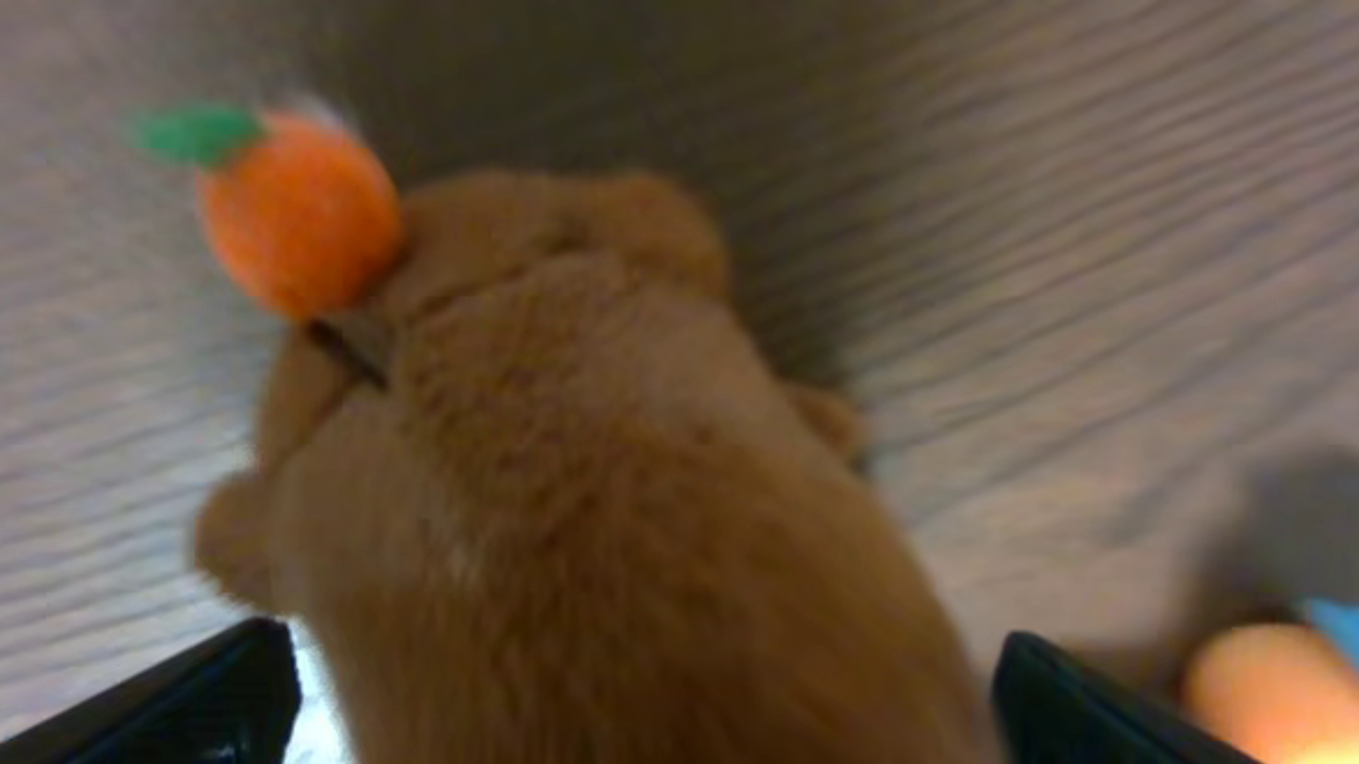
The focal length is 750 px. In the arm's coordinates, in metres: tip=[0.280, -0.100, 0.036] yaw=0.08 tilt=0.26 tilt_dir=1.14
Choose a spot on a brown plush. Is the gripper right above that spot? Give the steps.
Brown plush: at (570, 535)
Going straight down, the gripper lands at: (630, 689)
Offset right in the picture: about -0.007 m
Offset up in the picture: about 0.024 m
Picture right, in the arm's axes = (cos(yaw), sin(yaw)) = (cos(0.08), sin(0.08)) = (0.997, 0.080)
Picture up, in the arm's axes = (-sin(yaw), cos(yaw)) = (-0.080, 0.997)
Move = offset right * picture right + offset up * picture up = -0.007 * (0.997, 0.080) + 0.024 * (-0.080, 0.997) = (-0.009, 0.023) m
New position = tip + move = (0.280, -0.100) + (-0.009, 0.023) = (0.271, -0.077) m
Distance to move = sqrt((-0.009)^2 + 0.023^2) = 0.025 m
Lined up (within 0.02 m)? 0.025 >= 0.02, so no
